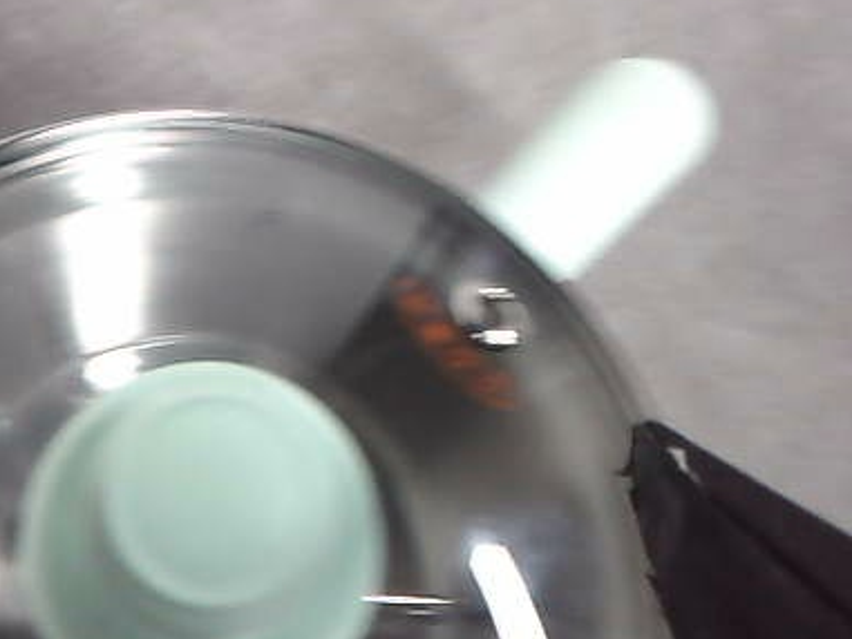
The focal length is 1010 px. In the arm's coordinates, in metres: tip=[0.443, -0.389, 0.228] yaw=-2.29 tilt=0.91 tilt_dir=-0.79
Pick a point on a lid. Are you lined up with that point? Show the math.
Lid: pixel (36, 302)
Spot straight below the gripper: (306, 459)
Offset right in the image ≈ -0.049 m
Offset up in the image ≈ 0.054 m
Image right, in the arm's axes = (cos(yaw), sin(yaw)) = (cos(-2.29), sin(-2.29)) = (-0.659, -0.752)
Image up, in the arm's axes = (-sin(yaw), cos(yaw)) = (0.752, -0.659)
Move = offset right × image right + offset up × image up = -0.049 × (-0.659, -0.752) + 0.054 × (0.752, -0.659) = (0.073, 0.001) m
Target = tip + move = (0.443, -0.389) + (0.073, 0.001) = (0.516, -0.388) m
Length of the move = √(0.073² + 0.001²) = 0.073 m
Lined up (within 0.02 m)? 0.073 ≥ 0.02, so no
